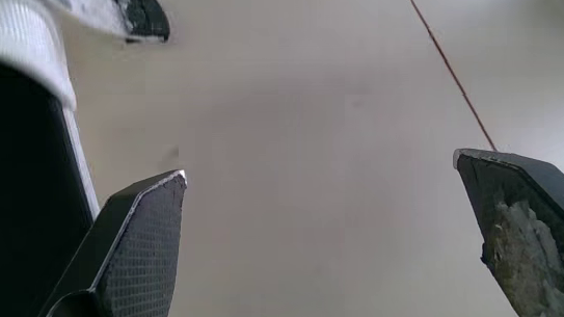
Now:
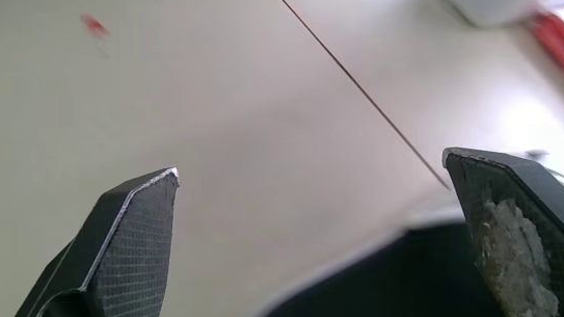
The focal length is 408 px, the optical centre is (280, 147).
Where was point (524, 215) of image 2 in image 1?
on the gripper
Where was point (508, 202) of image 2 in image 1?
on the gripper
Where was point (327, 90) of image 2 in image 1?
[415, 71]
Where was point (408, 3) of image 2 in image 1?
out of view
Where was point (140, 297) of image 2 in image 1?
on the gripper
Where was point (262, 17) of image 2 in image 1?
out of view
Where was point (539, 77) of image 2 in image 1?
out of view
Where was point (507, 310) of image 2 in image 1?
on the gripper
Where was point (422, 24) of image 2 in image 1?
[539, 19]
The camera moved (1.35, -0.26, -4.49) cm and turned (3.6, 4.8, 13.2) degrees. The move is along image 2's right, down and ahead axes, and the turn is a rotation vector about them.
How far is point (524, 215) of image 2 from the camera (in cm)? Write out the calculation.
In image 1: it moves with the camera, so can't triangulate
Estimated depth ≈ 7.1 cm
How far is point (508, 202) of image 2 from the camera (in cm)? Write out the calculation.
In image 1: it moves with the camera, so can't triangulate
Estimated depth ≈ 7.5 cm
